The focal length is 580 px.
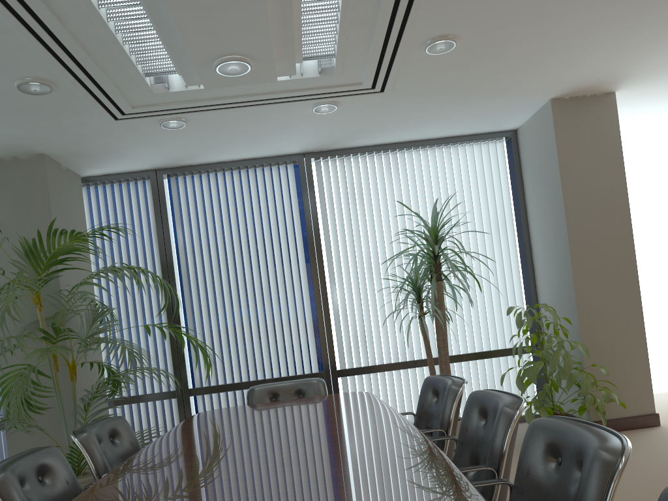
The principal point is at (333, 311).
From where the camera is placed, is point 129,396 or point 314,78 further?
point 129,396

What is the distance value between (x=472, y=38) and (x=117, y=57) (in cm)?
225

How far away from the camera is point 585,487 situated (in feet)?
5.64

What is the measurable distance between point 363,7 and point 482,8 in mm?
740

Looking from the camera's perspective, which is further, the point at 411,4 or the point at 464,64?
the point at 464,64

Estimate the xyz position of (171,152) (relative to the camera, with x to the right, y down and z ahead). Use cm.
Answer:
(-151, -149, 537)

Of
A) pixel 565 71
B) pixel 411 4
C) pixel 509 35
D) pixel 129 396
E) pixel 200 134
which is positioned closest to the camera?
pixel 411 4

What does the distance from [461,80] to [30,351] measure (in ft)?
13.8

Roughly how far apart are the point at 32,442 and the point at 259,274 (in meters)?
2.60

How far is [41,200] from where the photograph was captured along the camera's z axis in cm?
496

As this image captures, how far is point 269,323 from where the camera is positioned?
599 centimetres

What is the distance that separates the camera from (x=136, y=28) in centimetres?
321

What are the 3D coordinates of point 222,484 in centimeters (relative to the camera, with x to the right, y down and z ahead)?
(-43, 66, 221)

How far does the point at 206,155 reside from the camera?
5.60 m

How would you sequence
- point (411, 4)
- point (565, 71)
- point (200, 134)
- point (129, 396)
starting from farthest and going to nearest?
point (129, 396), point (200, 134), point (565, 71), point (411, 4)

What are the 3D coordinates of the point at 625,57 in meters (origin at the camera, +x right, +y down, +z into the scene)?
(2.24, -1.96, 4.43)

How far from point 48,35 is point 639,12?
3581 millimetres

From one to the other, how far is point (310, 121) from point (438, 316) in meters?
2.11

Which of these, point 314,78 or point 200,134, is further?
point 200,134

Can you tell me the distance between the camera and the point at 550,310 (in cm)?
489

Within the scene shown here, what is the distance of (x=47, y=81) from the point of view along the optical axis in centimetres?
365

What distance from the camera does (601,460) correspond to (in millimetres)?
1699

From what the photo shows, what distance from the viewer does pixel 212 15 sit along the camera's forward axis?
2.79m
